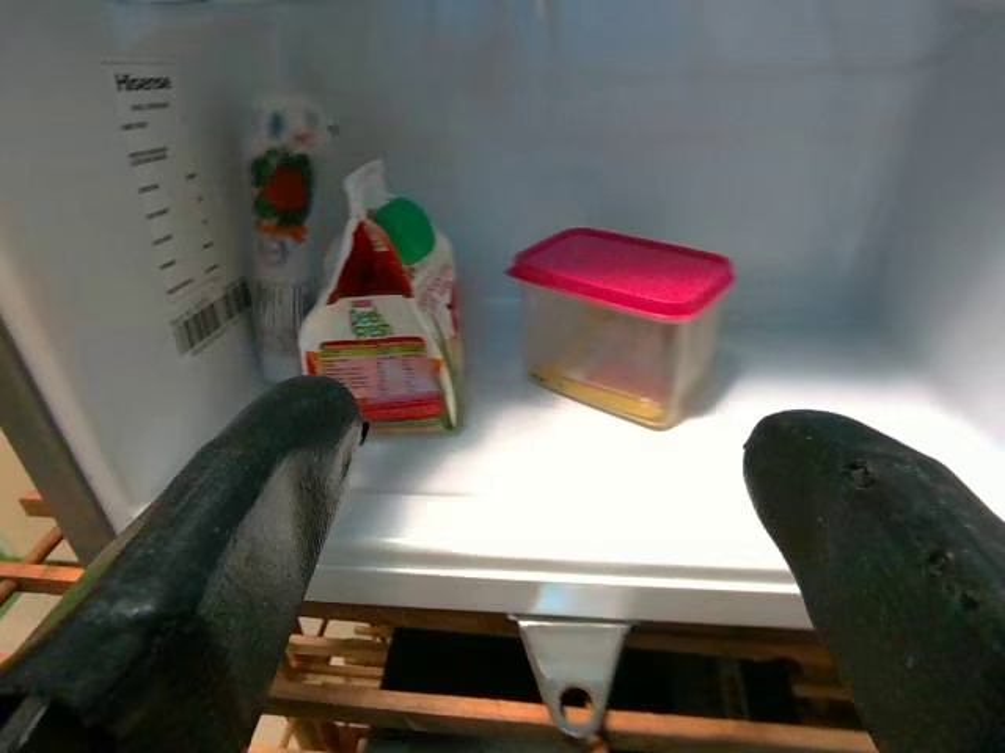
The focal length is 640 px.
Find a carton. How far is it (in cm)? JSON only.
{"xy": [385, 339], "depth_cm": 27.8}
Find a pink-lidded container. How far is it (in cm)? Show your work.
Location: (619, 322)
Edges: (523, 295), (713, 349)
Apparent size = sqrt((713 - 523)**2 + (349 - 295)**2) = 198 px
Physical size ~ 9.1 cm
Distance = focal length * physical size / apparent size = 640 * 9.1 / 198 = 29.4 cm
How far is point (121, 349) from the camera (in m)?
0.24
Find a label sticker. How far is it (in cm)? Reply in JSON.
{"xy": [164, 206], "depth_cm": 26.0}
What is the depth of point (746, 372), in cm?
32.7
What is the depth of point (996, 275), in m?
0.26
